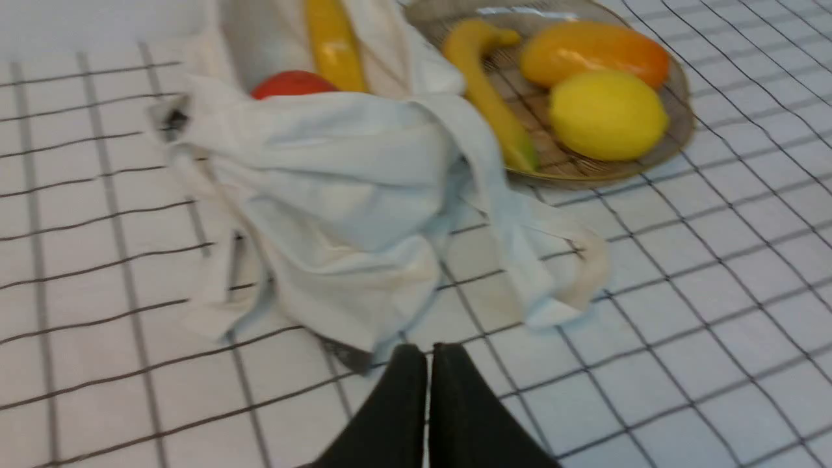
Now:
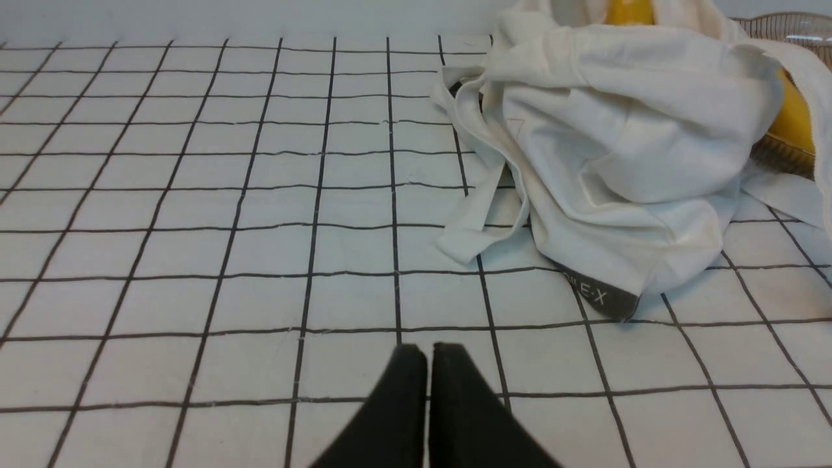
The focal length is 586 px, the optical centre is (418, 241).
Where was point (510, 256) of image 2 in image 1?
[260, 320]
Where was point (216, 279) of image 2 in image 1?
out of view
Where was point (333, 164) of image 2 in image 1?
[50, 245]
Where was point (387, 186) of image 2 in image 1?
[118, 262]
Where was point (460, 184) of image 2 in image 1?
[197, 243]
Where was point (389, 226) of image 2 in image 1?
[128, 314]
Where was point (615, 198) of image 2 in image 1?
[343, 242]
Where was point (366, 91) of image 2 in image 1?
[69, 137]
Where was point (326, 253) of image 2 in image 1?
[64, 364]
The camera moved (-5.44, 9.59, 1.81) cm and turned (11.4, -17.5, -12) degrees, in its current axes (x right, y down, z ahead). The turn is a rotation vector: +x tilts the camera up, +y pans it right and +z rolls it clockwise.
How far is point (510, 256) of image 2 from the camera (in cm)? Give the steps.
In image 1: (260, 320)
Lens distortion: small
With the camera's turn undone = (260, 320) rotated by (-11.4, 17.5, 12) degrees = (414, 421)
Parallax in y = 421 - 256 = 165 px
Pixels from centre = 421 - 241 = 180 px
Depth = (focal length * move down - pixels from centre * move ahead) / parallax = (586 * 9.59 - 180 * 1.81) / 165 = (5619.74 - 325.8) / 165 = 5293.94 / 165 = 32.1 cm
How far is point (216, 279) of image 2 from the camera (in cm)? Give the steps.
In image 1: out of view, so can't triangulate
Estimated depth ≈ 30.8 cm
